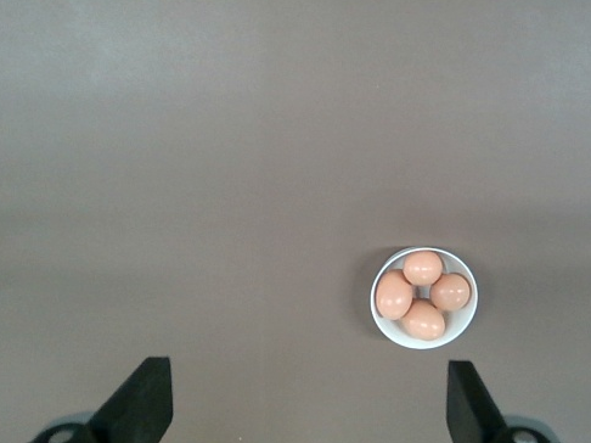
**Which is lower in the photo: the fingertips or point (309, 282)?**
the fingertips

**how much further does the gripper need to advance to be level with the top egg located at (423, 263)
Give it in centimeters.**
~33.6 cm

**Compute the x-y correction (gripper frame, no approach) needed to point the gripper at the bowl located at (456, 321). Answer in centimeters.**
right 14.3 cm, then down 12.5 cm

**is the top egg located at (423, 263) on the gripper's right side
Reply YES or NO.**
YES

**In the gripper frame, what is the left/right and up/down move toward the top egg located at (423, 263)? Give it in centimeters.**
right 9.9 cm, then down 4.8 cm

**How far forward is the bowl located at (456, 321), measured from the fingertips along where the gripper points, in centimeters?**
~36.4 cm

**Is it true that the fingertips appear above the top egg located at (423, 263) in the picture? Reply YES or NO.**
NO

